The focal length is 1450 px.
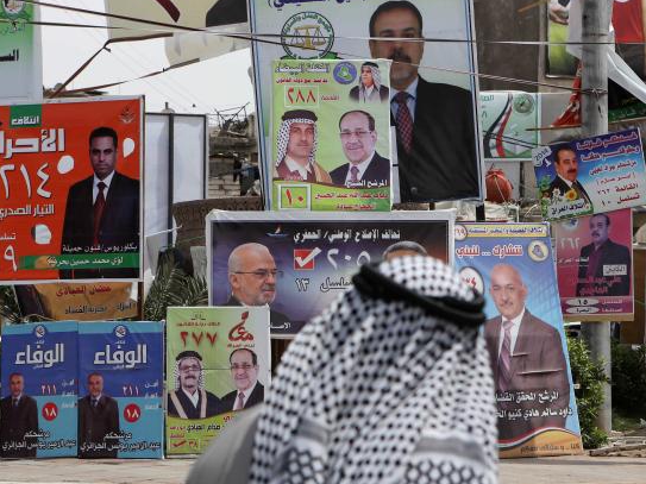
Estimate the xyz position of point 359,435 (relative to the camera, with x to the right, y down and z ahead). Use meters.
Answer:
(0.06, 0.29, 2.21)

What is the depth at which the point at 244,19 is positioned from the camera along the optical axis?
1132 inches

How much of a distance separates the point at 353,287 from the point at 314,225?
1189 centimetres

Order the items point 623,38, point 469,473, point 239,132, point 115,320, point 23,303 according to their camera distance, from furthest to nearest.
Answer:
point 623,38
point 239,132
point 23,303
point 115,320
point 469,473

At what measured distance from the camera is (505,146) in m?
46.9

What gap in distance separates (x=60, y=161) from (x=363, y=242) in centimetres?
316

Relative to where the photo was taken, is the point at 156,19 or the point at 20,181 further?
the point at 156,19

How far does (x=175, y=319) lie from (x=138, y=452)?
1215 mm

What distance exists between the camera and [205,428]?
42.4ft

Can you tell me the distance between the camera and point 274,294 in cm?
1403

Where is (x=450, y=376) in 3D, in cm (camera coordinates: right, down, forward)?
(20, 21, 226)

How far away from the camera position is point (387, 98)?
608 inches

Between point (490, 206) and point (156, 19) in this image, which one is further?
point (156, 19)

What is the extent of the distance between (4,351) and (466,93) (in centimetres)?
822

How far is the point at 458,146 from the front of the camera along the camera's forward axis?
751 inches

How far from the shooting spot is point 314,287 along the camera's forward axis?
1407cm

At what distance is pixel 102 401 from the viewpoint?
12961 mm

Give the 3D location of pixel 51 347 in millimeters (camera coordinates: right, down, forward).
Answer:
(-2436, 951, 13090)

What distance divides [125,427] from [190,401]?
0.62 metres

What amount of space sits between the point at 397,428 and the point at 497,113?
4570 cm

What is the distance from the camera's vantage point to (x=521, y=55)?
5928 cm

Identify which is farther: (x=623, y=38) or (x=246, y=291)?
(x=623, y=38)

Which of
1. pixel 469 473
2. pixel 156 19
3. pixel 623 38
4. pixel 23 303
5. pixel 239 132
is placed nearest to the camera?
pixel 469 473
